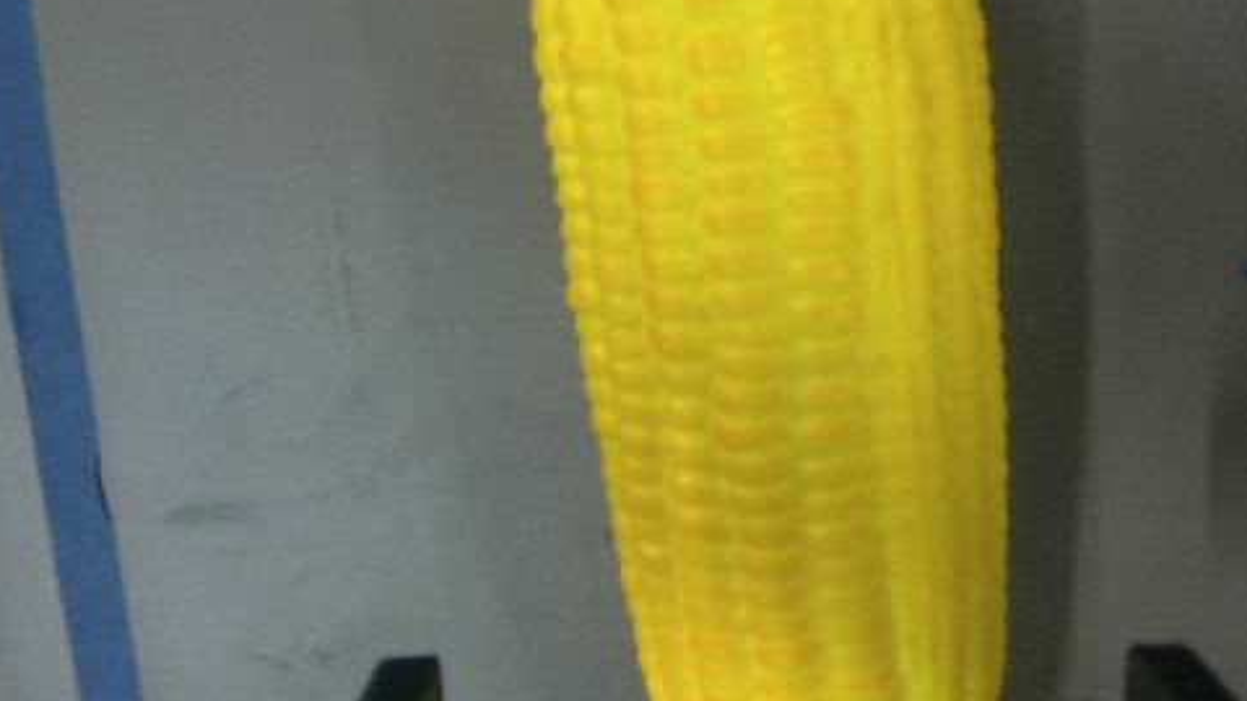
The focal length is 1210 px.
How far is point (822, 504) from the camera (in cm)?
13.4
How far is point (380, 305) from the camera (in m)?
0.177
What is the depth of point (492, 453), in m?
0.181
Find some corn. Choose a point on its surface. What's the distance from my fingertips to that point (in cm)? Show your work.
Where the fingertips would meet: at (778, 687), depth ≈ 16.0 cm
Corn: at (762, 27), depth ≈ 12.6 cm
Forward = object depth − fingertip depth = 12.6 − 16.0 = -3.4 cm
Right of the fingertips ≈ -0.4 cm
Down from the fingertips ≈ -8.1 cm
Distance = √(forward² + right² + down²) = √((-3.4)² + (-0.4)² + (-8.1)²) = 8.8 cm
